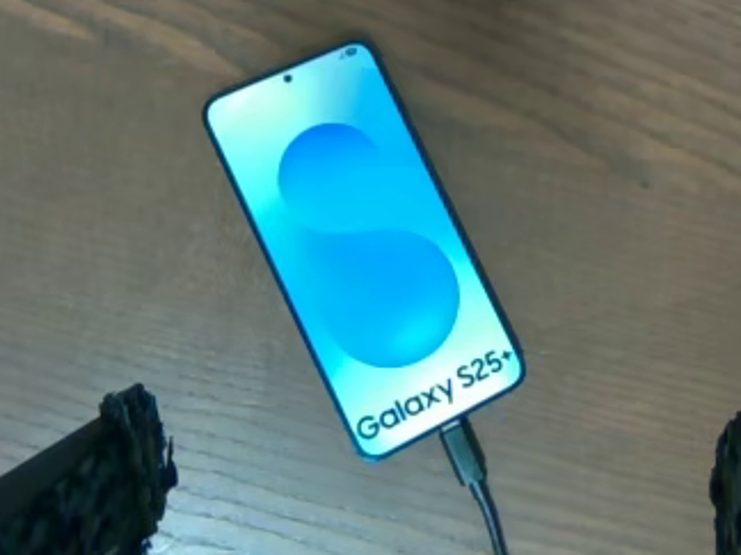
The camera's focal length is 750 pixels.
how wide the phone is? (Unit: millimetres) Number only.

75

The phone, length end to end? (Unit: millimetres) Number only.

158

